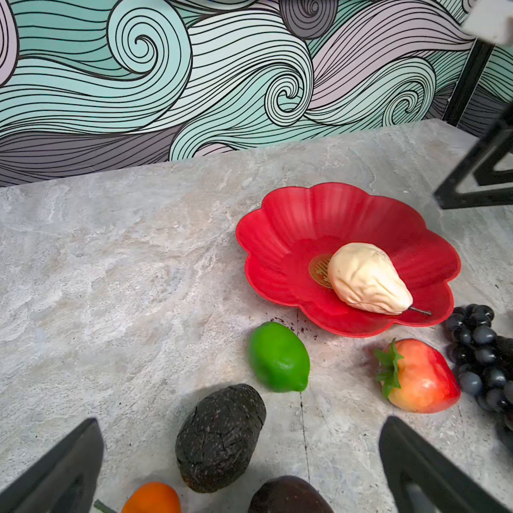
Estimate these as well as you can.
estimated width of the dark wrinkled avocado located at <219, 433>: 5 centimeters.
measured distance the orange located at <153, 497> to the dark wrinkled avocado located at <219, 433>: 6 centimeters.
